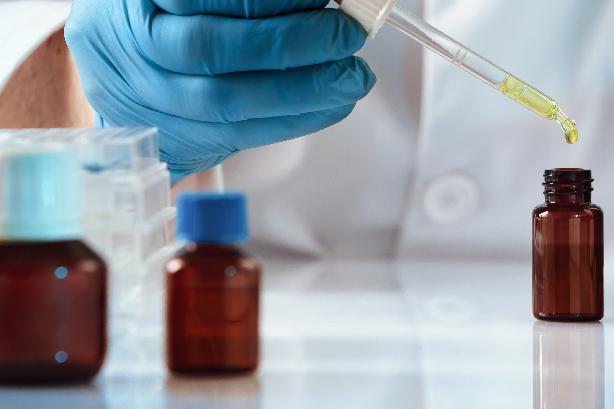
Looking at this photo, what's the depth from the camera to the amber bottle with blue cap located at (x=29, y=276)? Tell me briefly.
Roughly 432 mm.
